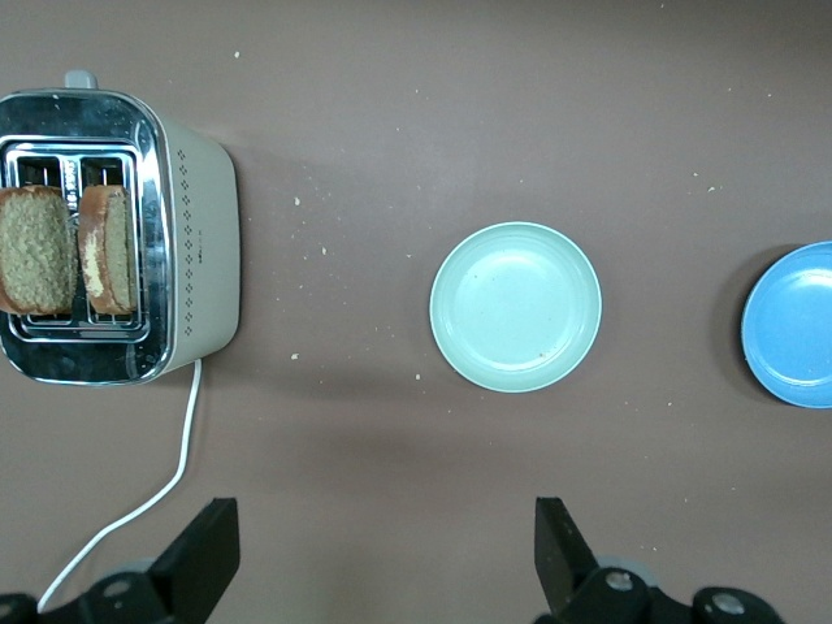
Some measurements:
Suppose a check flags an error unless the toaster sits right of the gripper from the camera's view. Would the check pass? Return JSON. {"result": "no"}
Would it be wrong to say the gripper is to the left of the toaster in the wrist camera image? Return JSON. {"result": "yes"}
